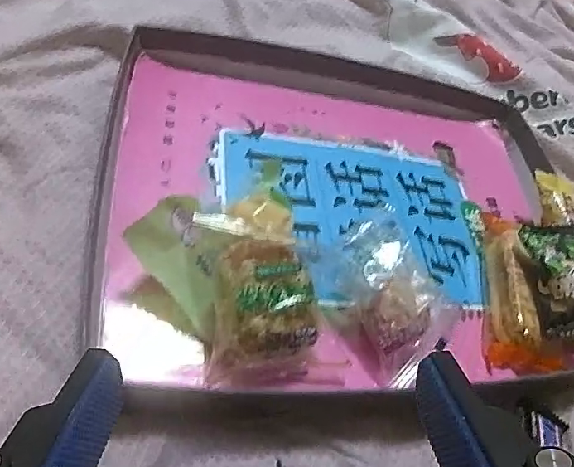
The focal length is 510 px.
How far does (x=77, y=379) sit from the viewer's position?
9.7cm

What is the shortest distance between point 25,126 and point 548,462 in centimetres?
27.5

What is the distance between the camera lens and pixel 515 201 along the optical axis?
34.9cm

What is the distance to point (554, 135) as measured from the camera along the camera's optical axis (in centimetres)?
41.1

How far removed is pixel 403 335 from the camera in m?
0.23

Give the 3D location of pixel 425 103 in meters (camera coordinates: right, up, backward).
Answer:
(0.106, 0.099, -0.371)

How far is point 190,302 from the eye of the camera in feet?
0.69

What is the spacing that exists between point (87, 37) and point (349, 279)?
225 mm

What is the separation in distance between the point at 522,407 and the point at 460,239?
112 mm

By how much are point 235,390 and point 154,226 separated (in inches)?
3.03

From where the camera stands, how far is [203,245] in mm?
212

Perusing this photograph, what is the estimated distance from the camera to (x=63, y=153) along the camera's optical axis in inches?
9.91

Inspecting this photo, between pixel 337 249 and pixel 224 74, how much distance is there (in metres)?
0.14

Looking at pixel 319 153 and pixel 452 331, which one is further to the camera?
pixel 319 153

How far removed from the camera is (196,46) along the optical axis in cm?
31.2

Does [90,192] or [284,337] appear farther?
[90,192]

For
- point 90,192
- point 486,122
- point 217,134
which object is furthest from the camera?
point 486,122

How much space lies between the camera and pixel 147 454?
0.604 ft

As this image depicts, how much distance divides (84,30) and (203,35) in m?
0.08

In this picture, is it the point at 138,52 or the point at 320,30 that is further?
the point at 320,30

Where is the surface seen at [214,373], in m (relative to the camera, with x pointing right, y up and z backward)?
(-0.030, -0.057, -0.203)

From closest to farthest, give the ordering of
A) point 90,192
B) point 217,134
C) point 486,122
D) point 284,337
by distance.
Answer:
point 284,337 < point 90,192 < point 217,134 < point 486,122

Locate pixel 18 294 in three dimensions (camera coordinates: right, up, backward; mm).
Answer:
(-116, -27, -198)
